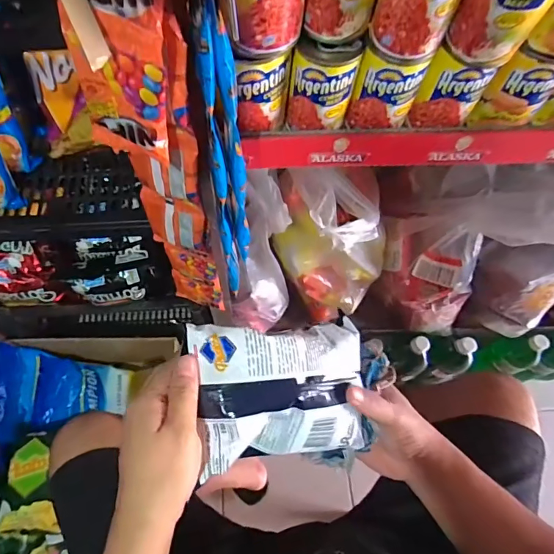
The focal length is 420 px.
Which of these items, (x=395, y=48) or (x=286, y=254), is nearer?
(x=395, y=48)

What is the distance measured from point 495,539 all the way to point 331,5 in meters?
0.457

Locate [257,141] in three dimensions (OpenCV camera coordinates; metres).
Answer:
(-0.019, -0.118, 0.369)

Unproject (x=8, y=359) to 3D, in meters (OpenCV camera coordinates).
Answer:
(-0.576, 0.178, 0.850)

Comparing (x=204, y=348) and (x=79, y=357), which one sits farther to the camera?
(x=79, y=357)

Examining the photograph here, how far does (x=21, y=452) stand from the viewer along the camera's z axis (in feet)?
2.490

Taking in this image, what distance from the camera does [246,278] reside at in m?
0.739

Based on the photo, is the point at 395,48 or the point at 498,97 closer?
the point at 395,48

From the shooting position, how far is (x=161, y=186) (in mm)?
343

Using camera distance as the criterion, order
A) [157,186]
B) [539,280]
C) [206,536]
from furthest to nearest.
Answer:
[539,280], [206,536], [157,186]

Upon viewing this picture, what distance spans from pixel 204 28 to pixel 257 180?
1.214ft

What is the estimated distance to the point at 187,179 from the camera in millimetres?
329

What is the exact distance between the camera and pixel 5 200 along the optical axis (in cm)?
57.1

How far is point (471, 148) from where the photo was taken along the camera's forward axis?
0.396m

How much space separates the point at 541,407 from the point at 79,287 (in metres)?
1.166

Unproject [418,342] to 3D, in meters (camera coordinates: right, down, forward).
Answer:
(0.276, 0.131, 0.867)

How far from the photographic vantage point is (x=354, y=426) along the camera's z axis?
41.1cm

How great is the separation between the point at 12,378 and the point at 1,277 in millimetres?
293

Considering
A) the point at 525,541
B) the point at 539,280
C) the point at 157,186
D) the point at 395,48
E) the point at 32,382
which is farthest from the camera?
the point at 32,382

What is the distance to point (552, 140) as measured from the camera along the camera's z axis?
39.4cm

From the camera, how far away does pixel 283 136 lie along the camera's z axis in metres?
0.370

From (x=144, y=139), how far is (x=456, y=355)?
82.0 cm
